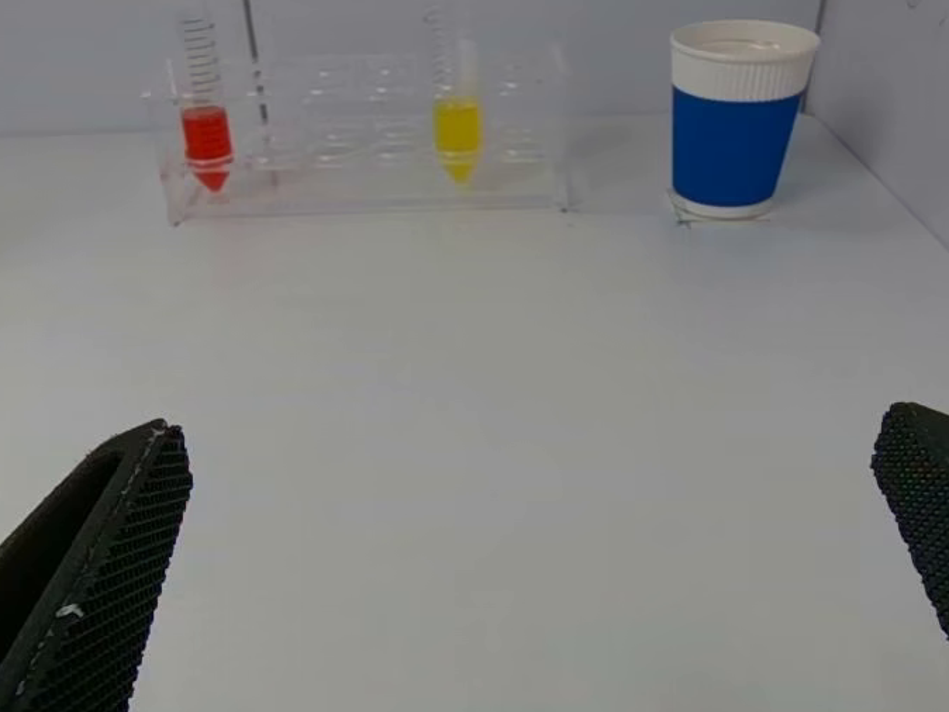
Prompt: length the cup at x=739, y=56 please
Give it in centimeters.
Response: Roughly 11.0 centimeters.

